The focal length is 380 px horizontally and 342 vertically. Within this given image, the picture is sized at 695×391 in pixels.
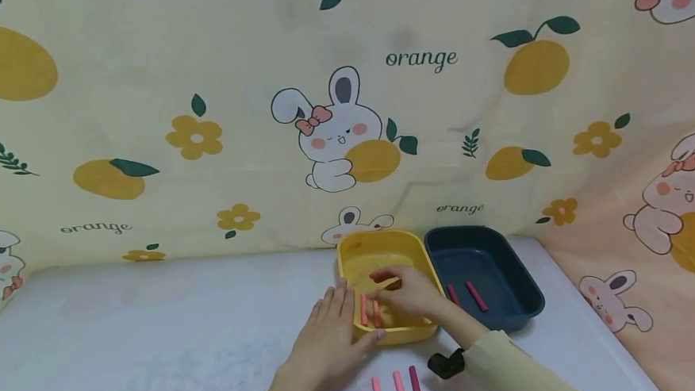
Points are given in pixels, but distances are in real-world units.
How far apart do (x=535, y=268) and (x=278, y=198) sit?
0.538 meters

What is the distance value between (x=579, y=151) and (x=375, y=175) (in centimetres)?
34.9

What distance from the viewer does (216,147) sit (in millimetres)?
545

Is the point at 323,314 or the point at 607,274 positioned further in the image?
the point at 607,274

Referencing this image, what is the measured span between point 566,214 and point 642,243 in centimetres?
17.0

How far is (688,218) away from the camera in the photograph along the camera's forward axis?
489 mm

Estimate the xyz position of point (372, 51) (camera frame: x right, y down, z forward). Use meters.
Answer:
(0.031, -0.193, 0.461)

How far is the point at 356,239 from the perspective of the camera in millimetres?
732

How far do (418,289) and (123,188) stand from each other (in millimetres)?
455

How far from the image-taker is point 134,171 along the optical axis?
0.553 m

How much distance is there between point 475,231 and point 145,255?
0.669 m

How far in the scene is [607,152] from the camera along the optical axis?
23.35 inches

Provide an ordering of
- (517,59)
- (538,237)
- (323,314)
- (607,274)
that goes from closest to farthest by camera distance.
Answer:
(517,59)
(323,314)
(607,274)
(538,237)

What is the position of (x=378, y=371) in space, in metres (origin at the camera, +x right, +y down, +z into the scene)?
(0.045, 0.287, 0.547)

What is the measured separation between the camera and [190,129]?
0.517 meters

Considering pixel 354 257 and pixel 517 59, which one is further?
pixel 354 257

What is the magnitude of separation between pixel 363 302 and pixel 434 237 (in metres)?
0.252

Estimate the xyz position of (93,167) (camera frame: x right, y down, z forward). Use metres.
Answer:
(-0.337, -0.041, 0.538)

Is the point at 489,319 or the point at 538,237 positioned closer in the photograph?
the point at 489,319

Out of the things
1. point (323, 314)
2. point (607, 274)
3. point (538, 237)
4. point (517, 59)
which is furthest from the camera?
point (538, 237)

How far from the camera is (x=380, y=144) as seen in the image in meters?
0.567

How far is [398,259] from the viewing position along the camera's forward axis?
29.34 inches

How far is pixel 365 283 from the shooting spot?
69.9cm
